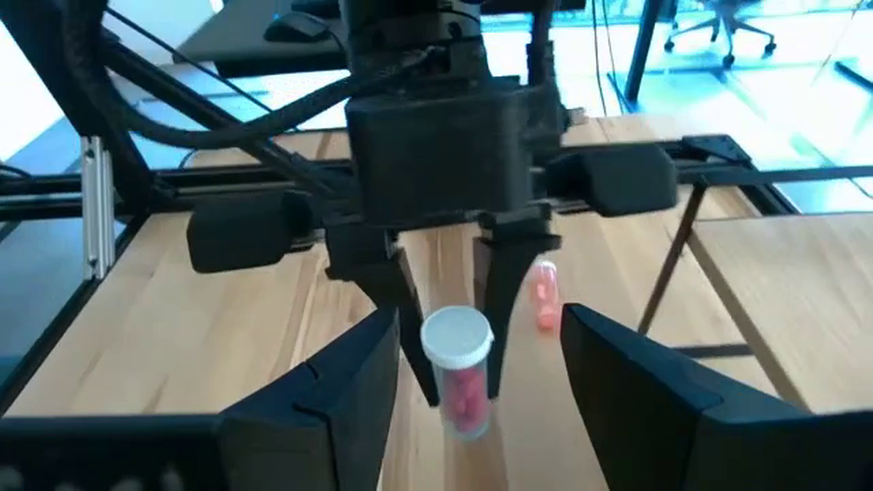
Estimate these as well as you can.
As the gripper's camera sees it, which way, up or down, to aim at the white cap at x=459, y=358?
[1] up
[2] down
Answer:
[2] down
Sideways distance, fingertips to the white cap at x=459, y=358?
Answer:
left 0.6 centimetres
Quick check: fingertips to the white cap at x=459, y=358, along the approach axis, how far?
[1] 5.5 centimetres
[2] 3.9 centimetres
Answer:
[2] 3.9 centimetres
